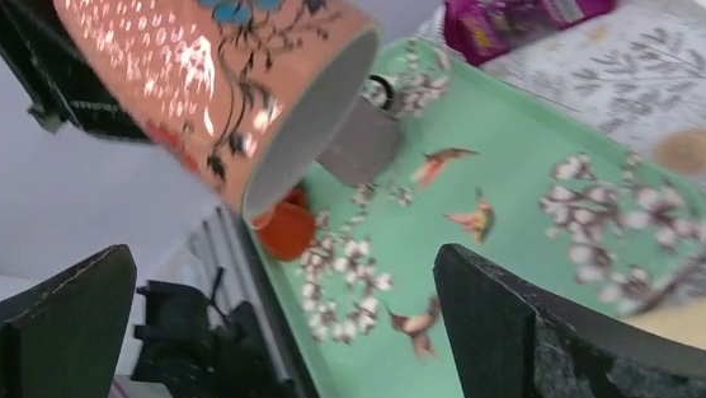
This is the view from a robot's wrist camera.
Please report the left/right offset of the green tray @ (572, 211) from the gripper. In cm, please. right by 21.5
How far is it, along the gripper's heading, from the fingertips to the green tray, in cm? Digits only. 17.0
